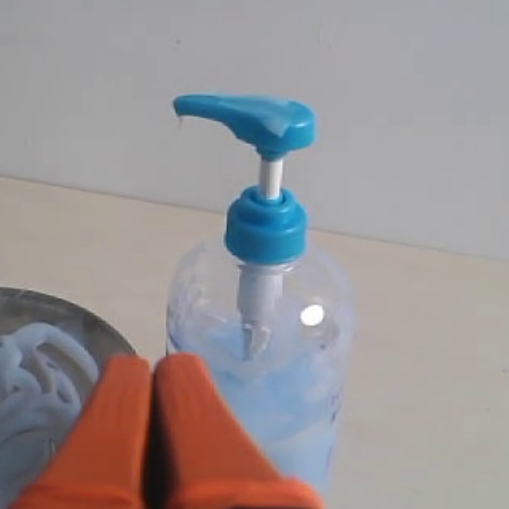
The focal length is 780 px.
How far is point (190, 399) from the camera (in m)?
0.100
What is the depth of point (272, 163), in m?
0.326
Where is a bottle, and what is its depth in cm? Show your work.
Location: (260, 303)
Opposite edges: (170, 290), (350, 296)
Span in pixels = √((350 - 170)² + (296 - 290)²) = 180 px
True span ≈ 8.3 cm
Depth = focal length · true span / span in pixels = 780 · 8.3 / 180 = 36.0 cm
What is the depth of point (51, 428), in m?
0.510
